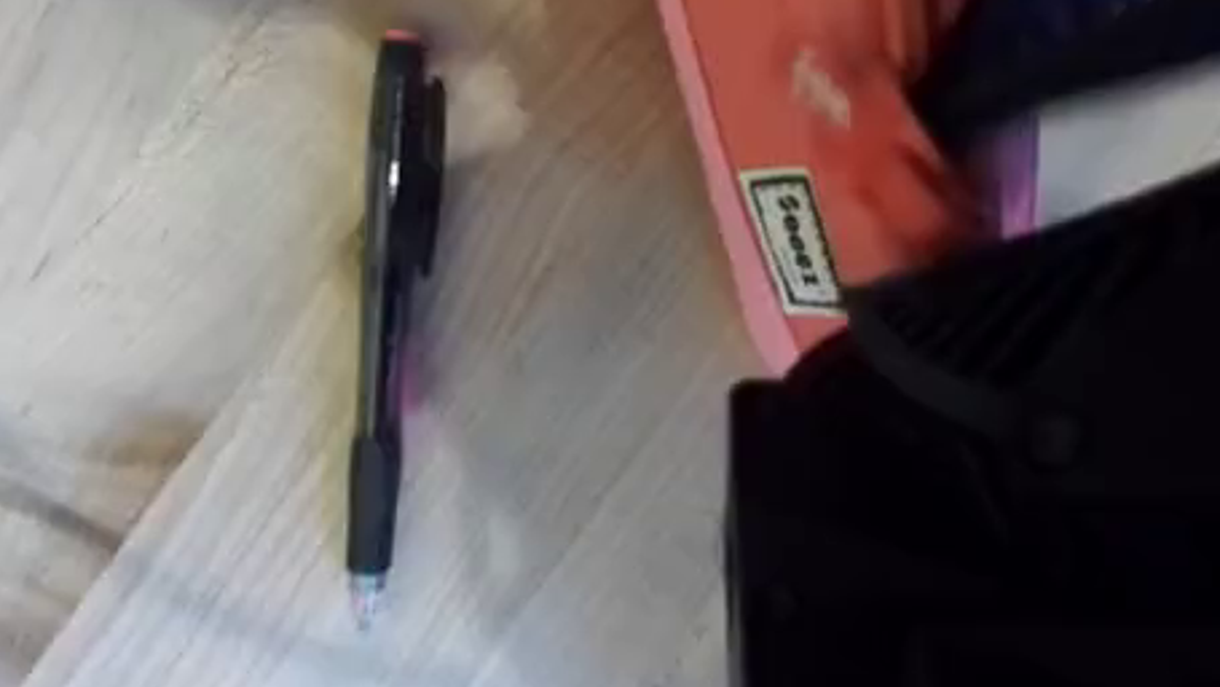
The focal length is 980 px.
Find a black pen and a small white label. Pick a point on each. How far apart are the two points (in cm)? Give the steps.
Black pen: at (406, 130), depth: about 22.2 cm
Small white label: at (811, 277), depth: about 22.1 cm
Gap in the image plane: about 9.8 cm
Depth gap = 22.2 - 22.1 = 0.1 cm
Total distance = sqrt(gap in the image plane^2 + depth gap^2) = sqrt(9.8^2 + 0.1^2) = 9.8 cm
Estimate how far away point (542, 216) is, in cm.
24.3
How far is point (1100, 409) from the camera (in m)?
0.11
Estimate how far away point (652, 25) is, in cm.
24.3
